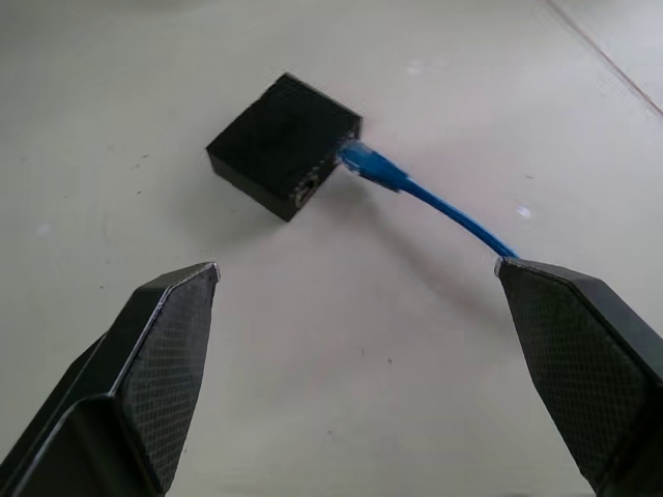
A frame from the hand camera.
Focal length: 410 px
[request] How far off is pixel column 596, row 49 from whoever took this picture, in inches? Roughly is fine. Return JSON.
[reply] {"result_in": 9}
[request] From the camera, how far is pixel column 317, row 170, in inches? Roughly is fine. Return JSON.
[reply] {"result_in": 7}
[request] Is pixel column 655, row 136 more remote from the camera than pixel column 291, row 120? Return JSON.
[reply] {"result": true}
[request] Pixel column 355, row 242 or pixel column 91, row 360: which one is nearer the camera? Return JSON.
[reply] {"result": "pixel column 91, row 360"}
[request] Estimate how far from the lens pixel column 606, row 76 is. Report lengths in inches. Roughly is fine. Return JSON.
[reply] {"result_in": 9}
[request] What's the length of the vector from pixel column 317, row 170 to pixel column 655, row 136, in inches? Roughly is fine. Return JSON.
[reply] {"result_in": 7}
